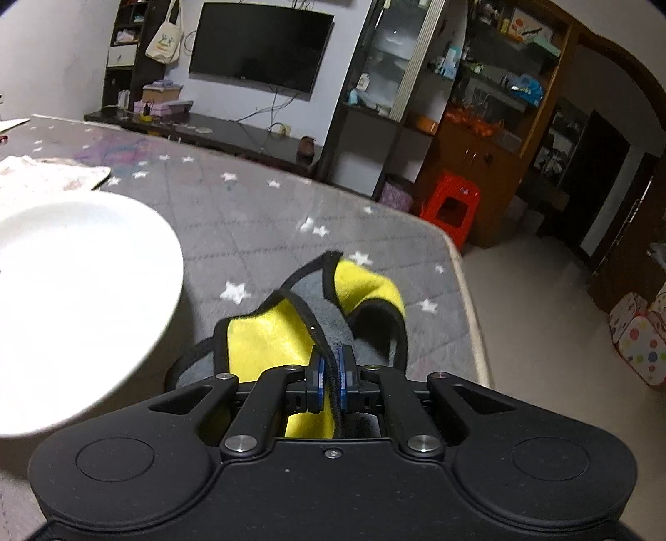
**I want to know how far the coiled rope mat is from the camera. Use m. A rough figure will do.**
This photo doesn't show any coiled rope mat.

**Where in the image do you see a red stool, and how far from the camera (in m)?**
(451, 204), 1.9 m

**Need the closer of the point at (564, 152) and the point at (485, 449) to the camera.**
Looks like the point at (485, 449).

